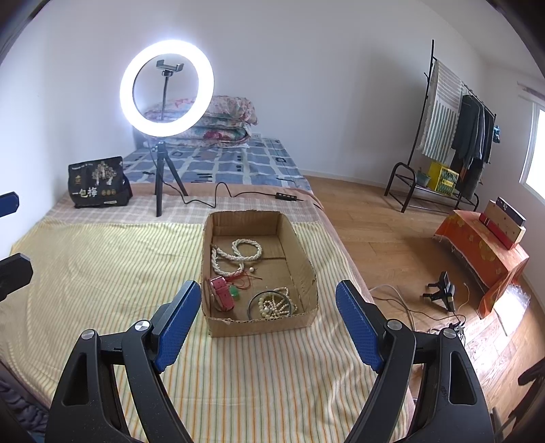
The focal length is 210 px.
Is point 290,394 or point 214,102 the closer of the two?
point 290,394

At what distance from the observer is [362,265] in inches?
37.49

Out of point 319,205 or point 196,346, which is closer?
point 196,346

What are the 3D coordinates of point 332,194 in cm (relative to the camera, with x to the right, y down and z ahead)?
(51.4, -26.0, 162.3)

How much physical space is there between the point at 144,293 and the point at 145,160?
2.864 feet

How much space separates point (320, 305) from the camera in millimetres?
354

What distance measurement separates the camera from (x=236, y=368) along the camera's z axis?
241 millimetres

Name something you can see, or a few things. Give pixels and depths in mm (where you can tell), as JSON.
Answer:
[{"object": "wood-plank floor", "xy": [382, 218], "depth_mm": 1406}, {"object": "lit ring light", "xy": [167, 88]}]

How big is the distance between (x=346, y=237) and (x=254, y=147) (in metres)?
0.817

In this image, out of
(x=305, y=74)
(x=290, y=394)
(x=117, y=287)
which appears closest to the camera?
(x=290, y=394)

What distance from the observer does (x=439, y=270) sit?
97.0 centimetres

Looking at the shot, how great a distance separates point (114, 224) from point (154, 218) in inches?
4.54

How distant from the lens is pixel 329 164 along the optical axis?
73.16 inches

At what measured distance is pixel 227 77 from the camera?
4.399 ft

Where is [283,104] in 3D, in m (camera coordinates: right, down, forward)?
(0.122, -1.005, 1.517)

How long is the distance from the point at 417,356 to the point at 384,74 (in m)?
2.172

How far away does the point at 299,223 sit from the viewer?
55.5 centimetres

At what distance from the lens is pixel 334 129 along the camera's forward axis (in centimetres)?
166.1
